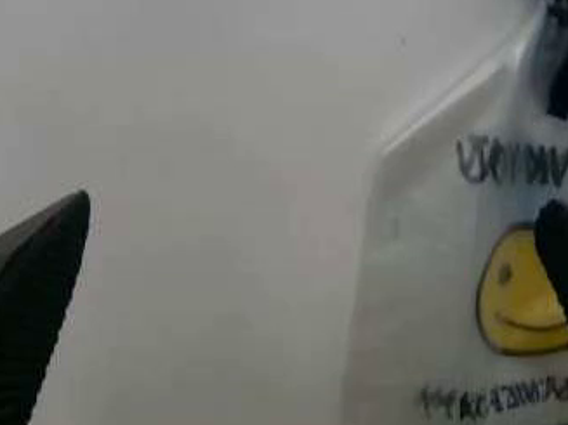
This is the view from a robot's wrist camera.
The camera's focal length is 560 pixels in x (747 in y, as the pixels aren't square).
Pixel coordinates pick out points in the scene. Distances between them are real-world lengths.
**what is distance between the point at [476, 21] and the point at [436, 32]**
about 3.3 centimetres

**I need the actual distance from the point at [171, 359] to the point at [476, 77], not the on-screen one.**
about 28.2 centimetres

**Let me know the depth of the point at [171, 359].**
about 42.2 centimetres

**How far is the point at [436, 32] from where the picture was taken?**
about 43.1 centimetres

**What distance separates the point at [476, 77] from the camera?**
about 43.6 centimetres

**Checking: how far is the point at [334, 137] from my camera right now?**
about 42.5 centimetres

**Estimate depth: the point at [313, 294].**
about 44.0 centimetres

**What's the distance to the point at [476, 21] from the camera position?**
about 43.7 centimetres

